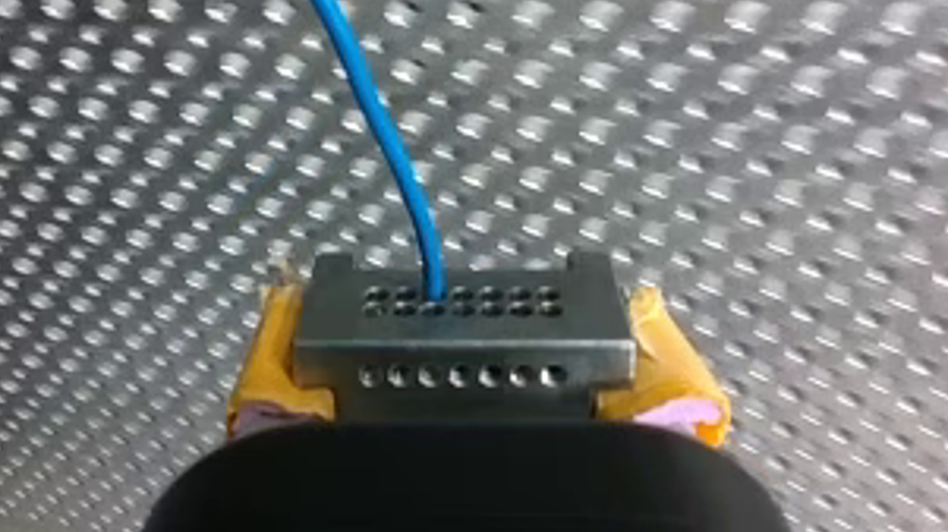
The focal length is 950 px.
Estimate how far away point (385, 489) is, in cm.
7.7
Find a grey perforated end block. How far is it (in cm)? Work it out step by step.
Pixel: (508, 350)
Endpoints: (297, 338), (631, 334)
Size in pixels = sqrt((631 - 297)^2 + (338 - 334)^2) = 334 px
True size: about 4.0 cm
Depth = focal length * true size / size in pixels = 950 * 4.0 / 334 = 11.4 cm
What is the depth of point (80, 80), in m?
0.33
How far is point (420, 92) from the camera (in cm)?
30.3
